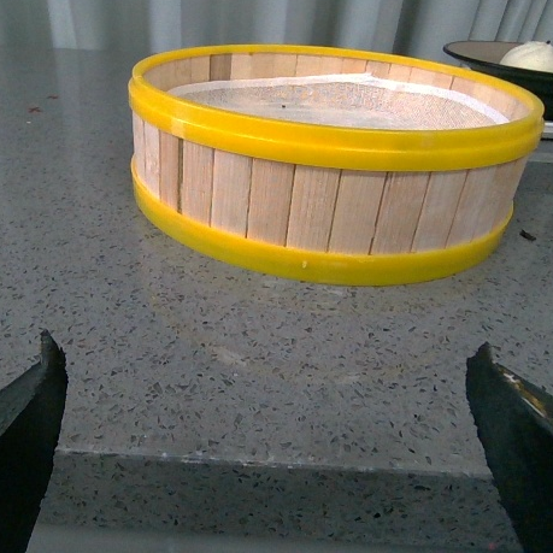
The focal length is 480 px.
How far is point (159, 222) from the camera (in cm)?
24.5
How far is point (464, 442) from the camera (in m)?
0.145
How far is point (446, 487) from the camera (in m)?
0.138
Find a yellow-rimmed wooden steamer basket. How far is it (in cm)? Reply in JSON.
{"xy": [311, 203], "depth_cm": 19.6}
